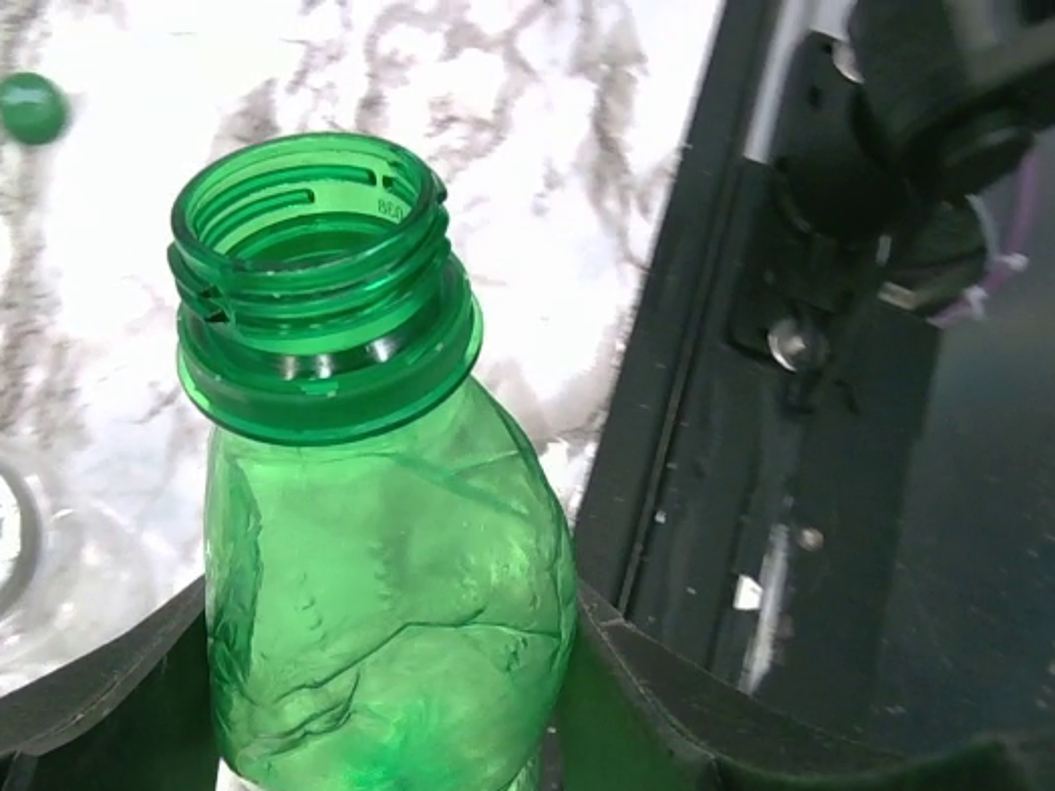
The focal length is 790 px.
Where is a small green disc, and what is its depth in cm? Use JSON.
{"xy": [33, 103], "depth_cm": 34.8}
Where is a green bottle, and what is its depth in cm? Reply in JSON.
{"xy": [373, 663], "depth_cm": 10.1}
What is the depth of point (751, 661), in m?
0.36
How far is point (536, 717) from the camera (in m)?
0.12
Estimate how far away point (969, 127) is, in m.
0.29
